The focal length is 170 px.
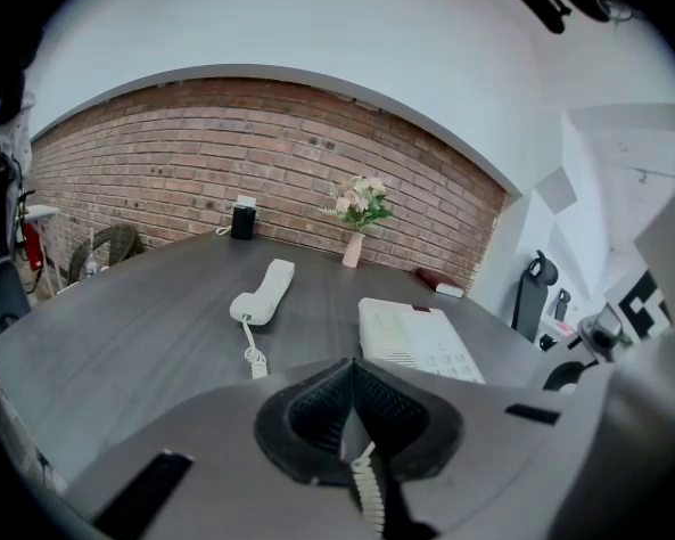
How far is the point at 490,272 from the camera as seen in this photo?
0.820 meters

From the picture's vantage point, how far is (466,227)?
0.803 meters

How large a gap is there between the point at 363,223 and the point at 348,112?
528mm

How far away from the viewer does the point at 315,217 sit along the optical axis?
0.722 meters

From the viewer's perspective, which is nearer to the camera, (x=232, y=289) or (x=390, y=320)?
(x=390, y=320)

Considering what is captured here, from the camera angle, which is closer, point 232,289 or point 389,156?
point 232,289

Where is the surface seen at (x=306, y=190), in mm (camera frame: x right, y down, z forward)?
(-132, -333, 682)

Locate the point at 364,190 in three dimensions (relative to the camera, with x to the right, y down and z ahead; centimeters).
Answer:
(8.2, -24.4, 49.3)

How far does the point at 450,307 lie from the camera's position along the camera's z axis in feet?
1.717

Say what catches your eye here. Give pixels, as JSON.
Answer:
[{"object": "cord", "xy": [364, 487]}]

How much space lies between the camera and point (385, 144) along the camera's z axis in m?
0.638

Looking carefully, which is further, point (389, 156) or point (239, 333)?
point (389, 156)

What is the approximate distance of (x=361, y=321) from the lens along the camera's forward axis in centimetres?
21.9

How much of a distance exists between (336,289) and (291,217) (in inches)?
17.57

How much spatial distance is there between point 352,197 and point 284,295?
13.54 inches

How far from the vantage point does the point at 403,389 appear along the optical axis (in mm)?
65

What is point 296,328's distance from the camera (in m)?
0.248

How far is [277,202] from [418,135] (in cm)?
71.9
